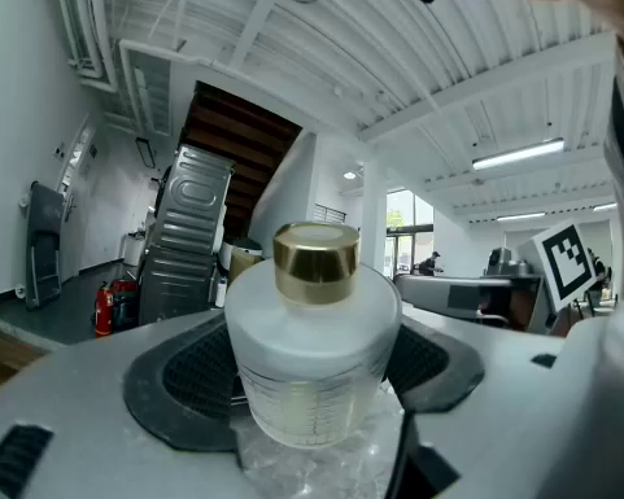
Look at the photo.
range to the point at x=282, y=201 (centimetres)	233.9
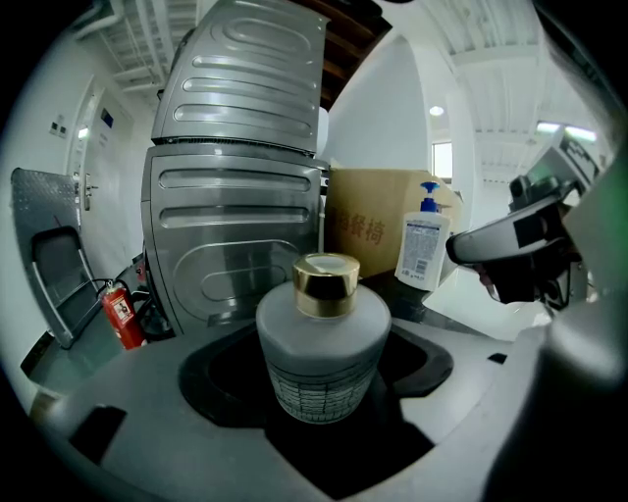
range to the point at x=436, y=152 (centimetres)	455.4
